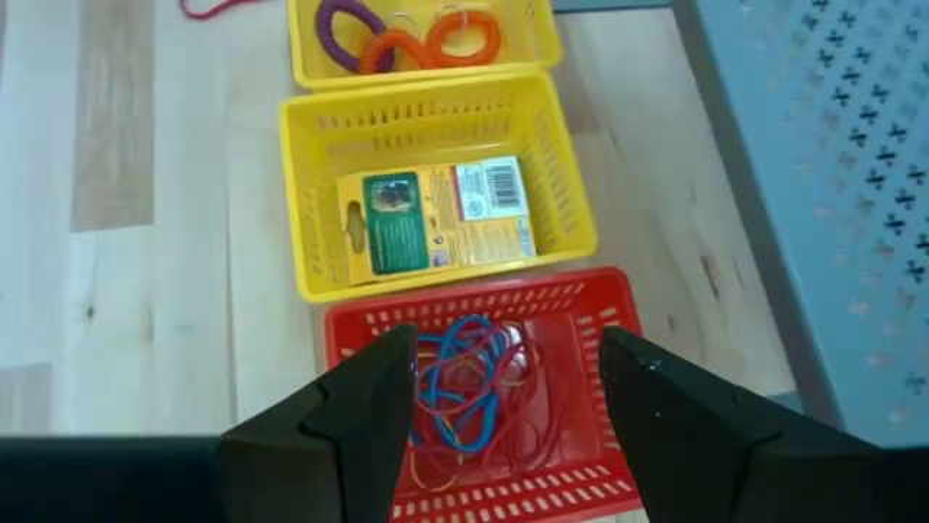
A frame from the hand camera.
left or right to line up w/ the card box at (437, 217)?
Left.

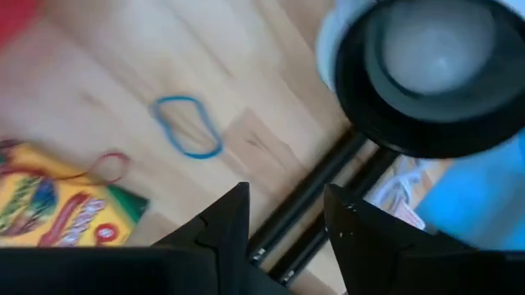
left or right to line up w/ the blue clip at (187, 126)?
Left.

